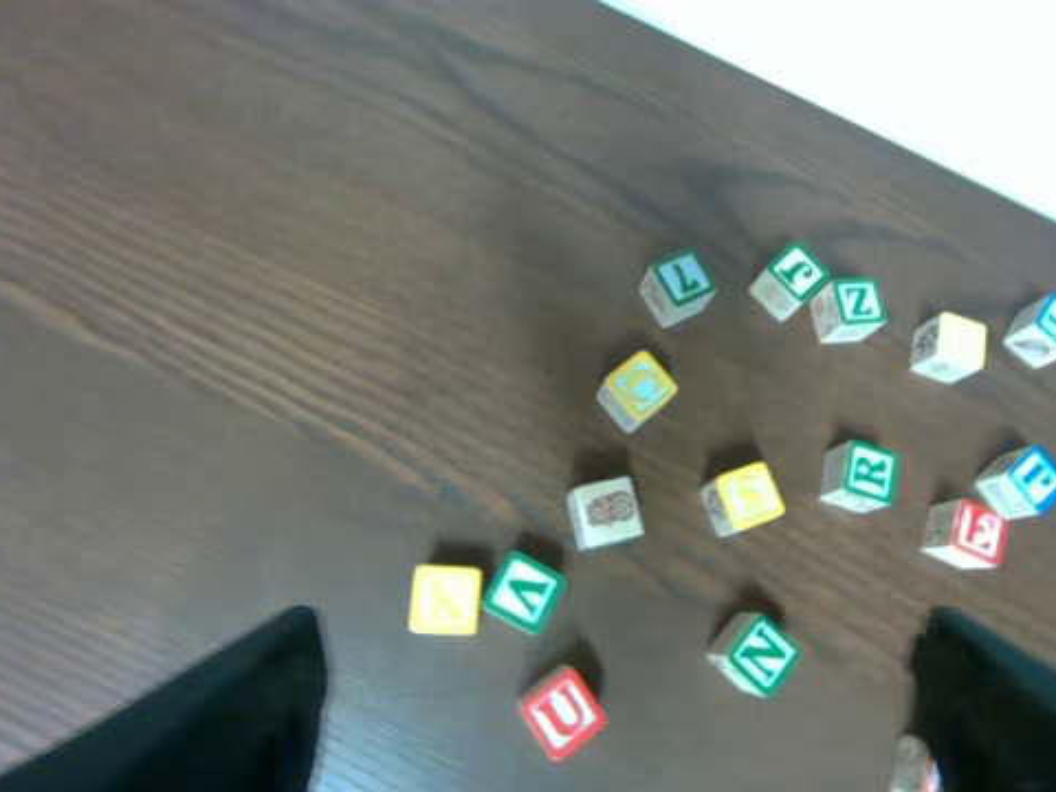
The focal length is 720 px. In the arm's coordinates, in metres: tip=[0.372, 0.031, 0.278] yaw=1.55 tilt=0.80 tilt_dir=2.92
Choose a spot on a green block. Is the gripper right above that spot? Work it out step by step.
Green block: at (529, 584)
Spot straight below the gripper: (494, 639)
Error right in the picture: about 0.012 m
Error up in the picture: about 0.025 m
Picture right, in the arm's axes = (cos(yaw), sin(yaw)) = (cos(1.55), sin(1.55)) = (0.021, 1.000)
Picture up, in the arm's axes = (-sin(yaw), cos(yaw)) = (-1.000, 0.021)
Move = error right * picture right + error up * picture up = 0.012 * (0.021, 1.000) + 0.025 * (-1.000, 0.021) = (-0.025, 0.013) m
Target = tip + move = (0.372, 0.031) + (-0.025, 0.013) = (0.347, 0.044) m
Distance to move = sqrt((-0.025)^2 + 0.013^2) = 0.028 m
Lined up (within 0.02 m)? 0.028 >= 0.02, so no
